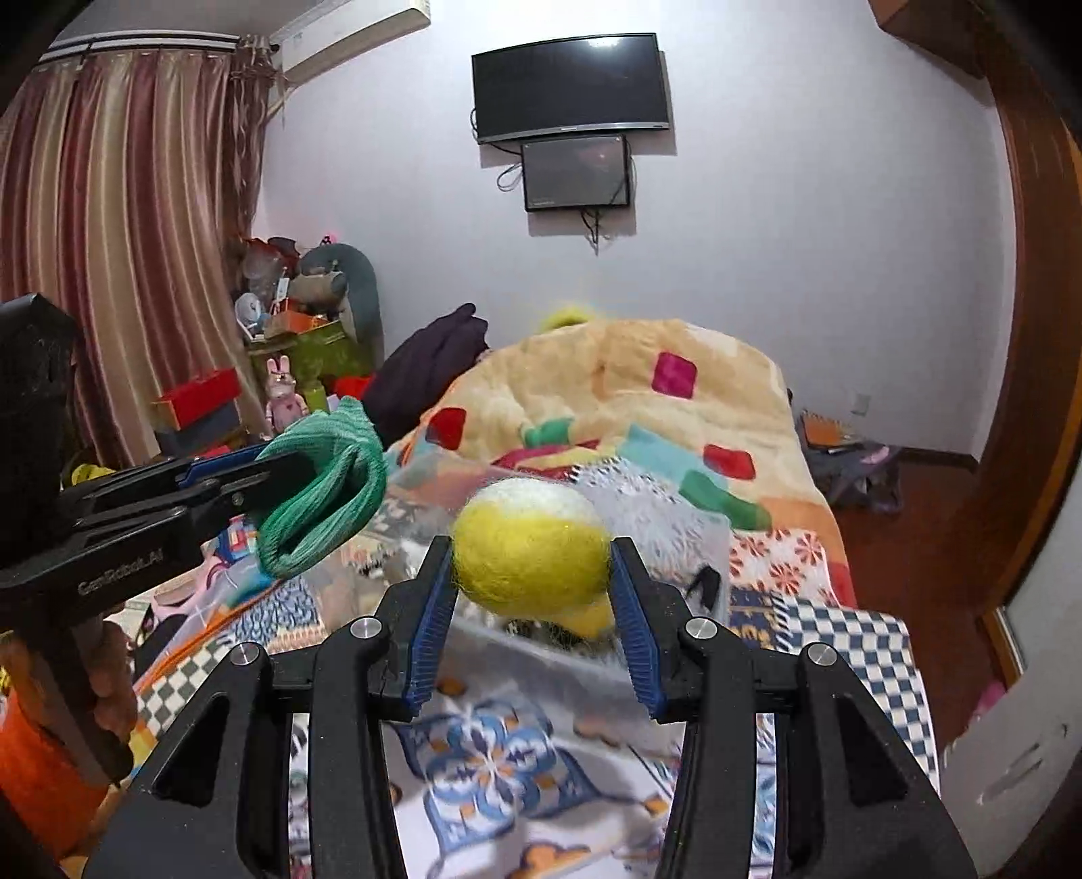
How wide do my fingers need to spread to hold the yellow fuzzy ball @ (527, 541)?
Just about 4.4 cm.
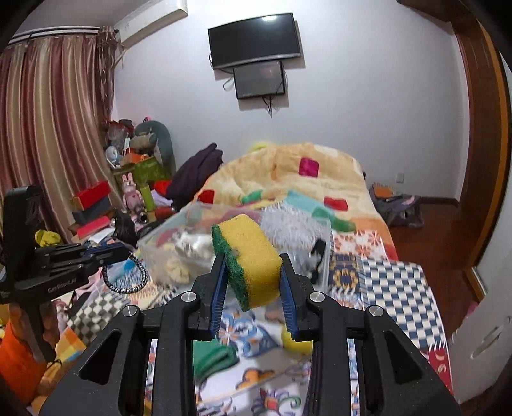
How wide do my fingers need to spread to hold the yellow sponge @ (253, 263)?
Just about 3.0 cm.
